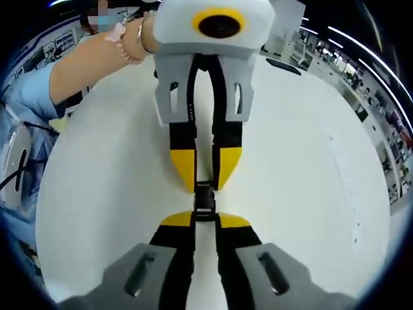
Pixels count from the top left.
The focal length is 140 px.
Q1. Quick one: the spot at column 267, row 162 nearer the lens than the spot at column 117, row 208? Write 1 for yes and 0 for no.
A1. 0

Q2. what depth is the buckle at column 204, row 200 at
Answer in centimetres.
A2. 12.6cm

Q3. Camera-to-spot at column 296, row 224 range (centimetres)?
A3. 12.1cm

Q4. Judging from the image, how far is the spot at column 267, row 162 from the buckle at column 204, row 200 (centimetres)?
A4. 9.6cm

